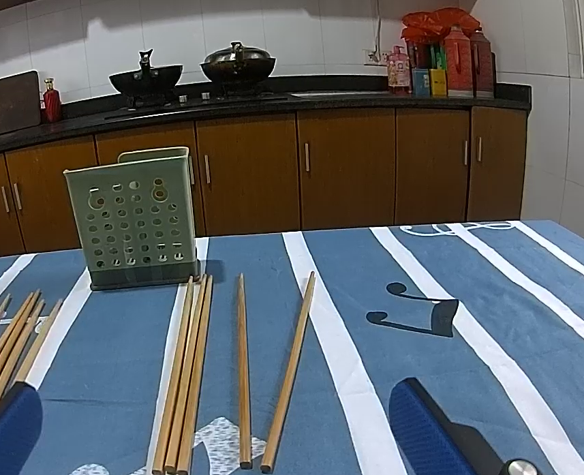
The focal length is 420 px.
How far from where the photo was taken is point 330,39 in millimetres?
1997

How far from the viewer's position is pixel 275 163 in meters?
1.581

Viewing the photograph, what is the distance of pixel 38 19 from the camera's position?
1622 millimetres

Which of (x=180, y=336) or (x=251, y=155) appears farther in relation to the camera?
(x=251, y=155)

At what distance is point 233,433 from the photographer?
25.1cm

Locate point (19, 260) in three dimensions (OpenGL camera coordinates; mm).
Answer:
(-397, -29, -522)

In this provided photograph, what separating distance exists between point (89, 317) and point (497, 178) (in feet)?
6.223

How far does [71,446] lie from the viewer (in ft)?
0.738

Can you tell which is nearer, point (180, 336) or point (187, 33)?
point (180, 336)

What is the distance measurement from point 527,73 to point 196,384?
6.794 feet

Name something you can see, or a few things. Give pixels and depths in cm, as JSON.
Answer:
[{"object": "table", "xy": [527, 371], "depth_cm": 30.1}, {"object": "green perforated utensil holder", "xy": [135, 221], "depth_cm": 42.2}]

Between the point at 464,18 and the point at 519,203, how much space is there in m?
0.994

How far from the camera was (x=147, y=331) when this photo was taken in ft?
1.188

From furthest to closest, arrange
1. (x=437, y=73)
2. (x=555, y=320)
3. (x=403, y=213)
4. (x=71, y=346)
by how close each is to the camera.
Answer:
(x=437, y=73), (x=403, y=213), (x=555, y=320), (x=71, y=346)

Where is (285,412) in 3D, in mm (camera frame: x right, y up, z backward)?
(-2, -117, -265)

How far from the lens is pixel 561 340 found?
33.6 cm

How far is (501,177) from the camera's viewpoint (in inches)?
71.60

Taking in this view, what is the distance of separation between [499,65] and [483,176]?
65.1cm
